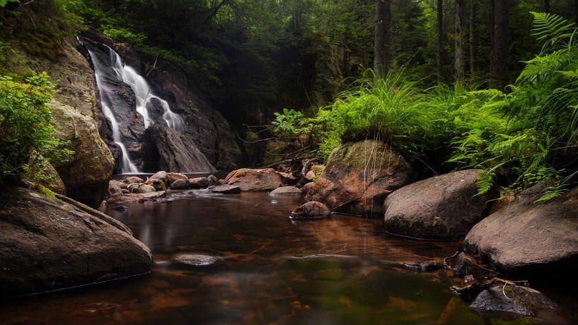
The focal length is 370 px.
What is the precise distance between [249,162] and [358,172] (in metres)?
14.2

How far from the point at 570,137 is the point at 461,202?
1.60m

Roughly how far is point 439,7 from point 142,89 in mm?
12908

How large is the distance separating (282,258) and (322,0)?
76.3 ft

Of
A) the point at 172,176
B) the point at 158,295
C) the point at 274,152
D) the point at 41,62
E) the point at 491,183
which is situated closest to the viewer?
the point at 158,295

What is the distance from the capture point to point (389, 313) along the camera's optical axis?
92.9 inches

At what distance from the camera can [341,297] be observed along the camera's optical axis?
2631 millimetres

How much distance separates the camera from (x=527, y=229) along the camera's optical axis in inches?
115

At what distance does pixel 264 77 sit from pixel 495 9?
15.4 m

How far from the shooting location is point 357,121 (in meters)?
6.22

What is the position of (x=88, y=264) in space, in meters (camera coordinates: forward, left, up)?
(2.65, 1.51, -0.77)

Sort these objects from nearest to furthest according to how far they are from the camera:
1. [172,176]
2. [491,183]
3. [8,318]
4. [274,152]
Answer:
[8,318]
[491,183]
[172,176]
[274,152]

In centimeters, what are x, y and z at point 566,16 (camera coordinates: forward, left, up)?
(1991, -1395, 733)

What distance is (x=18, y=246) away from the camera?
2.36 meters

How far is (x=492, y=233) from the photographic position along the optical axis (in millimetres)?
3194

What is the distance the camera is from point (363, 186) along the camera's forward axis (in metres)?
5.92

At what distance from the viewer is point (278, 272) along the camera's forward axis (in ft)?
10.3

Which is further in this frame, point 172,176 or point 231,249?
point 172,176

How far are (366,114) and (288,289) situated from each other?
13.0 ft

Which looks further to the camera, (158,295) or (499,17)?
(499,17)

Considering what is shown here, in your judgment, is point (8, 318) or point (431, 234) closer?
point (8, 318)

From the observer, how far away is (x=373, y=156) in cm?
592

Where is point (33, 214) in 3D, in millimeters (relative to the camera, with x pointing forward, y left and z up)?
(2566, 1878, -383)
